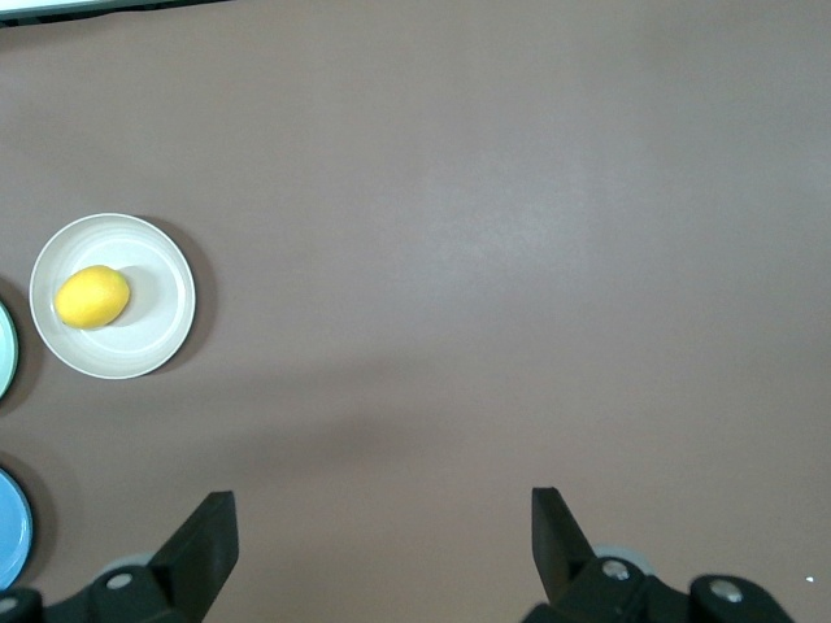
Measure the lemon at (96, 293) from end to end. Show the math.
Real size: about 7.7 cm
Edges: (67, 323), (117, 273)
Size in pixels = sqrt((117 - 67)^2 + (323 - 273)^2) = 71 px
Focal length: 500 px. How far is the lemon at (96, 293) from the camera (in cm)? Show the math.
Distance = focal length * real size / size in pixels = 500 * 7.7 / 71 = 54.2 cm
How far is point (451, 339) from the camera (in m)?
0.62
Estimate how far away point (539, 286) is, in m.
0.62
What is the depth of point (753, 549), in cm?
63.2
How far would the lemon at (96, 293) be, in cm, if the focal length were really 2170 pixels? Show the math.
Distance = focal length * real size / size in pixels = 2170 * 7.7 / 71 = 235.3 cm
